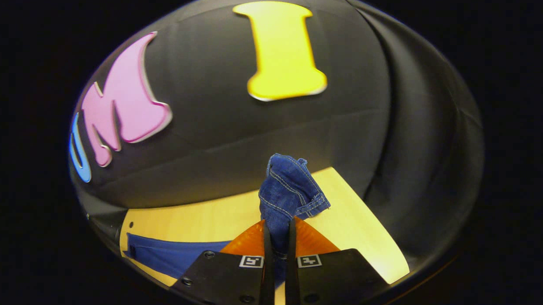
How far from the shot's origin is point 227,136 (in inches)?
12.36

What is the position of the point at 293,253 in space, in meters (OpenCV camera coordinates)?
(0.013, 0.070, 0.063)

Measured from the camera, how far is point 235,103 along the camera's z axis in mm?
277

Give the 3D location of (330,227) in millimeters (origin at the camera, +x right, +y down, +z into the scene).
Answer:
(132, 192, 256)

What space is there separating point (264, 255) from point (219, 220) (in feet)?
1.121

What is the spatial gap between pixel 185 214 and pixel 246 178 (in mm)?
271

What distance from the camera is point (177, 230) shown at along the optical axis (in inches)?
11.93

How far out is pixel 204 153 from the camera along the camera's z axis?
32.1 centimetres

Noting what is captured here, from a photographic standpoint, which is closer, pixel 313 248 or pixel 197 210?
pixel 313 248

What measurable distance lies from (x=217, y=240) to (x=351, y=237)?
319 mm

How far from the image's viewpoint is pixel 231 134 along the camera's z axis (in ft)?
1.029

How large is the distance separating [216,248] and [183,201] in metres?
0.297

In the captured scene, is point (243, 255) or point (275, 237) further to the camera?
point (275, 237)

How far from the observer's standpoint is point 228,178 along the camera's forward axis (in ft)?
1.241

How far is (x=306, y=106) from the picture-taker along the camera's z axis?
0.315m

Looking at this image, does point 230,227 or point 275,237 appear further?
point 230,227

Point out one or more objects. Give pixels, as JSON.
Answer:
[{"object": "table", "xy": [353, 223]}, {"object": "bunched waist", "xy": [292, 188]}]

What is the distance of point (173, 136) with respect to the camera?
0.274 meters
